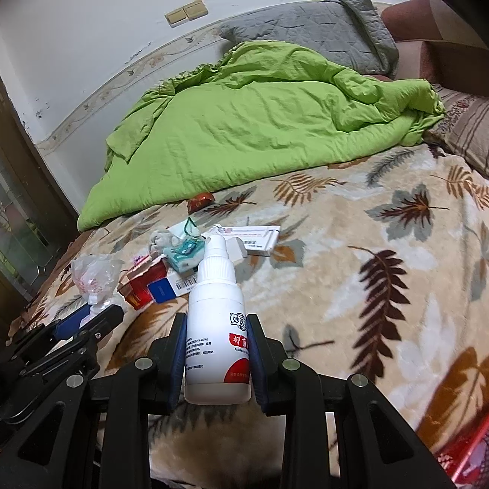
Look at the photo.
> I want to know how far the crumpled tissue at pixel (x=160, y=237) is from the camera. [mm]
Roughly 346 millimeters from the viewpoint.
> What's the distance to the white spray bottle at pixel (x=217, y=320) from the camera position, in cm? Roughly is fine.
I'd estimate 10 centimeters.
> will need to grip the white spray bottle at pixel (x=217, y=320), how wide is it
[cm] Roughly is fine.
I'd put it at 3 centimeters.
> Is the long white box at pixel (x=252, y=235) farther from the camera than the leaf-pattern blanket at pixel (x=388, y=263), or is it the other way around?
The long white box is farther.
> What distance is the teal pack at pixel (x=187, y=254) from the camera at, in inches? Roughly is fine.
It's 12 inches away.
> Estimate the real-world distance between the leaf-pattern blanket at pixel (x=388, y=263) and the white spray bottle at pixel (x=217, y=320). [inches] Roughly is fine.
Somewhere around 9 inches.
